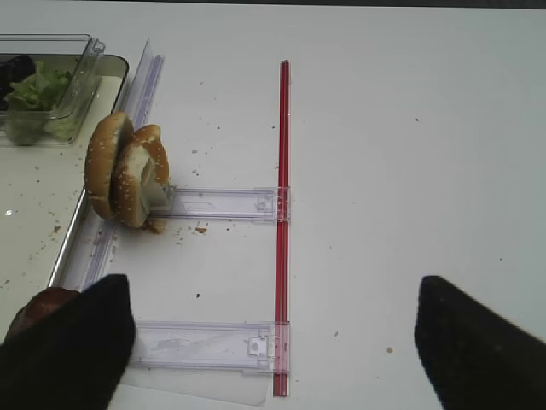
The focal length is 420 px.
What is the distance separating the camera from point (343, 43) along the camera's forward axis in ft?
1.881

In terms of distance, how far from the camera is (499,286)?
363 mm

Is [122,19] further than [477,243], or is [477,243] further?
[122,19]

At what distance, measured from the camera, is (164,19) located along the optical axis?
0.601 metres

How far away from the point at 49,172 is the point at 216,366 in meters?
0.264

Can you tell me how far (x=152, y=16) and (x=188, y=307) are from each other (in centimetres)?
44.5

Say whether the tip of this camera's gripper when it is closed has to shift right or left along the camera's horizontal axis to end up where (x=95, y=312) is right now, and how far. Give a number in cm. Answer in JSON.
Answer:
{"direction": "left", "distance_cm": 4.1}

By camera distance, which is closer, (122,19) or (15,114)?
(15,114)

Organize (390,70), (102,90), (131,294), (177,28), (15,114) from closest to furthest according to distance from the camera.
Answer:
(131,294), (15,114), (102,90), (390,70), (177,28)

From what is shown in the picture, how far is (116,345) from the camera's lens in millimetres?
108

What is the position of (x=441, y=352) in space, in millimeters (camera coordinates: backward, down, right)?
(-103, 39, 41)

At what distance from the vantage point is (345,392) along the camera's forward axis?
31.0 centimetres

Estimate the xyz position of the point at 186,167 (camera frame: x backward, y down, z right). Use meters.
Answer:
(-0.436, -0.025, -0.093)

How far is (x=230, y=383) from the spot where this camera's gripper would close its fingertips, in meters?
0.225

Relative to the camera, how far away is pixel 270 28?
1.946 ft

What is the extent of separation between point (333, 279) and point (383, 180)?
0.415ft

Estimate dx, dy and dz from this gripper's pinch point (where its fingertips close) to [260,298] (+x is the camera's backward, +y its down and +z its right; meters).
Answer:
(-0.233, 0.057, -0.012)

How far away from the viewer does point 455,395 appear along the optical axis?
0.098m

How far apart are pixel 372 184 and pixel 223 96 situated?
210 millimetres

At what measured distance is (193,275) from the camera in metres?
0.364

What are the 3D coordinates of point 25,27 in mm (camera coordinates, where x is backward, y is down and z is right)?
(-581, -228, -347)

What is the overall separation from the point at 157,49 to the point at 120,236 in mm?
288

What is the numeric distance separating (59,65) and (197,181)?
0.247 metres

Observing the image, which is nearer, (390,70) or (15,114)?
(15,114)

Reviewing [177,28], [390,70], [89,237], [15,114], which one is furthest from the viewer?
[177,28]

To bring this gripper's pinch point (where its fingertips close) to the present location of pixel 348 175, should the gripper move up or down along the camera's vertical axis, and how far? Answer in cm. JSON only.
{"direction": "up", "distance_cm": 5.0}

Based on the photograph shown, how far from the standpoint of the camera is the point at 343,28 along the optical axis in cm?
59.5
